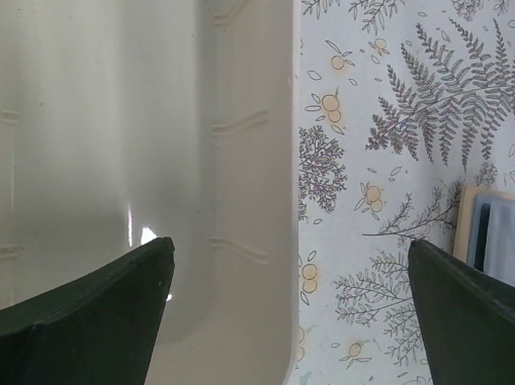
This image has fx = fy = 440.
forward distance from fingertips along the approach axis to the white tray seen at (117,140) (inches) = 2.5
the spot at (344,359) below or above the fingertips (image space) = below
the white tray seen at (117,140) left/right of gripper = left
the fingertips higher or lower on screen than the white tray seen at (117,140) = lower
